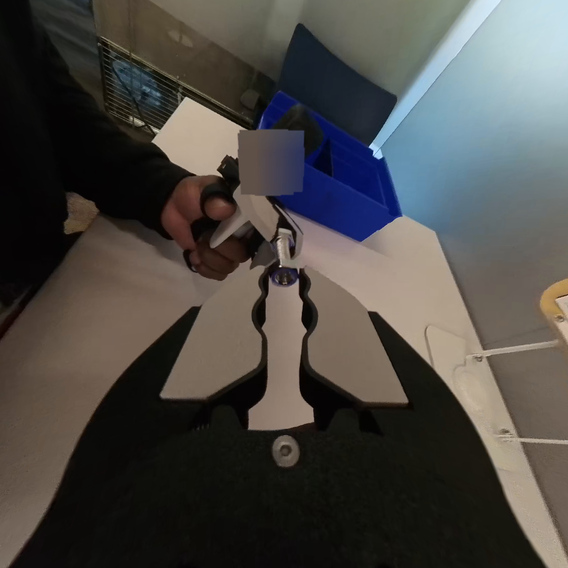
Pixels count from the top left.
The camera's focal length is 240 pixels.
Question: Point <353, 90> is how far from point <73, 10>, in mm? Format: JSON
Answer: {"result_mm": 2158}

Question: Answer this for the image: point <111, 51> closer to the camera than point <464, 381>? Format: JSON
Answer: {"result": false}

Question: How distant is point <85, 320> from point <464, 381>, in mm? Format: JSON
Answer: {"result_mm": 580}

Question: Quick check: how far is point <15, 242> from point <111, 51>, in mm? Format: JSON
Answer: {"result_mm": 1504}

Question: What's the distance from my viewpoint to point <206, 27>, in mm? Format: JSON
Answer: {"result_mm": 978}

